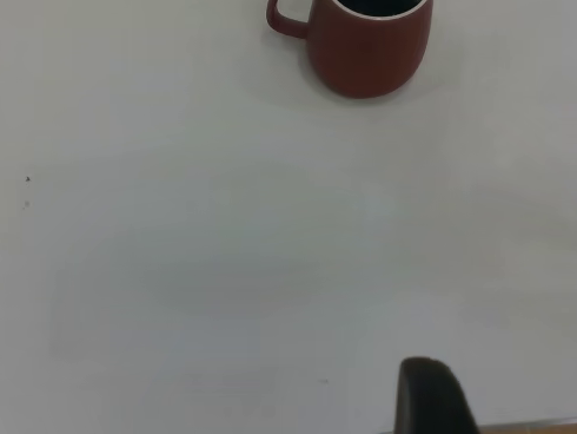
the surface at <417, 219> depth (from camera) = 21.3 inches
depth of the cup at <372, 35> = 20.8 inches
camera-nearest of the surface at <246, 58> and the surface at <257, 229> = the surface at <257, 229>
straight-line distance the surface at <246, 58> to the cup at <372, 35> = 5.2 inches
the surface at <461, 293> range from camera = 20.2 inches
